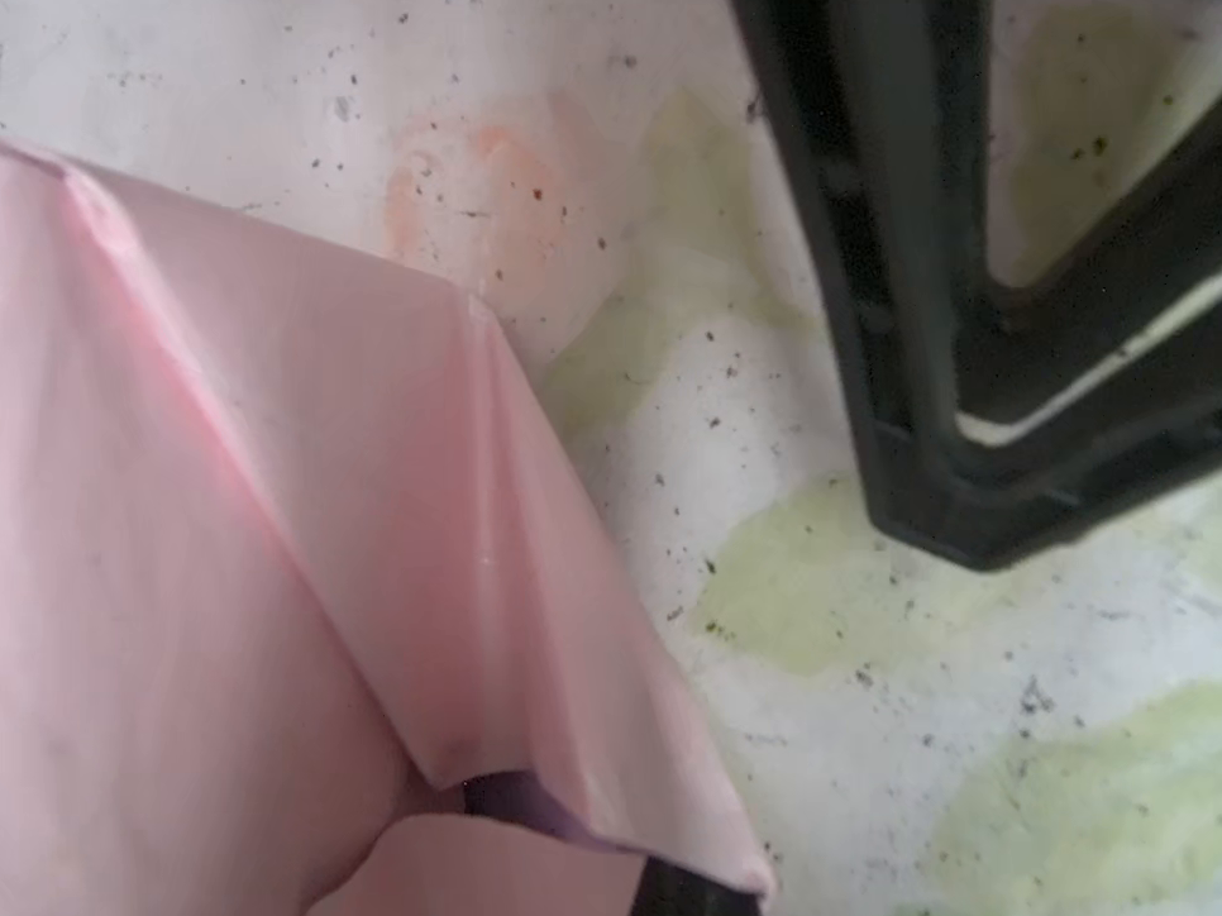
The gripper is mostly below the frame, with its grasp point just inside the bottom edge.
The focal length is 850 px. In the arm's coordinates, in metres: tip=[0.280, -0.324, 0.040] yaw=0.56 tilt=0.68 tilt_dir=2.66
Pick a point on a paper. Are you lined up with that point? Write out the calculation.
Paper: at (39, 601)
Where the gripper would land, going straight down: (762, 821)
Error right in the image ≈ -0.044 m
Error up in the image ≈ 0.033 m
Image right, in the arm's axes = (cos(yaw), sin(yaw)) = (cos(0.56), sin(0.56)) = (0.847, 0.531)
Image up, in the arm's axes = (-sin(yaw), cos(yaw)) = (-0.531, 0.847)
Move = error right × image right + error up × image up = -0.044 × (0.847, 0.531) + 0.033 × (-0.531, 0.847) = (-0.055, 0.005) m
New position = tip + move = (0.280, -0.324) + (-0.055, 0.005) = (0.225, -0.319) m
Distance to move = √((-0.055)² + 0.005²) = 0.055 m
Lined up (within 0.02 m)? 0.055 ≥ 0.02, so no
